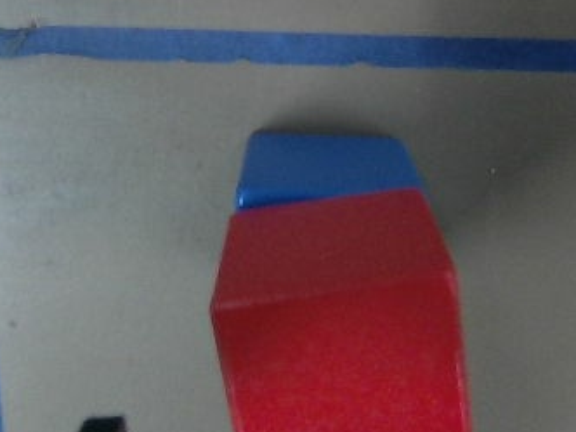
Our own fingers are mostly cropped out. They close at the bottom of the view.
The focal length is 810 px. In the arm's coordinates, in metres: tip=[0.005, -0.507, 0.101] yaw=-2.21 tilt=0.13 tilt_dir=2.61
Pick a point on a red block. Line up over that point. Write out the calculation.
Red block: pixel (333, 295)
Where the gripper would land: (366, 418)
Gap right in the picture ~ -0.007 m
Gap up in the picture ~ 0.027 m
Picture right, in the arm's axes = (cos(yaw), sin(yaw)) = (cos(-2.21), sin(-2.21)) = (-0.597, -0.803)
Picture up, in the arm's axes = (-sin(yaw), cos(yaw)) = (0.803, -0.597)
Move = gap right * picture right + gap up * picture up = -0.007 * (-0.597, -0.803) + 0.027 * (0.803, -0.597) = (0.026, -0.010) m
Goal = tip + move = (0.005, -0.507) + (0.026, -0.010) = (0.031, -0.517) m
Distance to move = sqrt(0.026**2 + (-0.010)**2) = 0.028 m
Lined up to begin with (within 0.02 m)? 0.028 >= 0.02, so no
